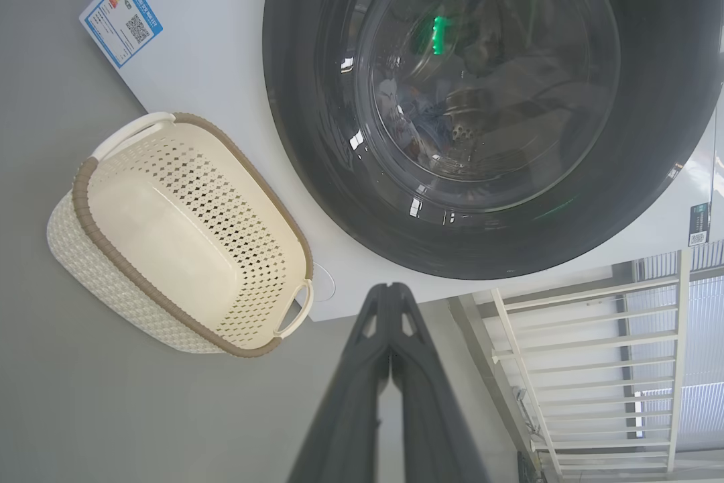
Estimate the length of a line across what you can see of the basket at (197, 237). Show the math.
Actual size ~ 24.1 cm
Endpoints: (123, 317), (257, 173)
Size in the image = sqrt((257 - 123)**2 + (317 - 173)**2) = 197 px
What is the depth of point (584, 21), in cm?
34.3
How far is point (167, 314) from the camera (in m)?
0.325
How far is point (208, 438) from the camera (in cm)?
43.2
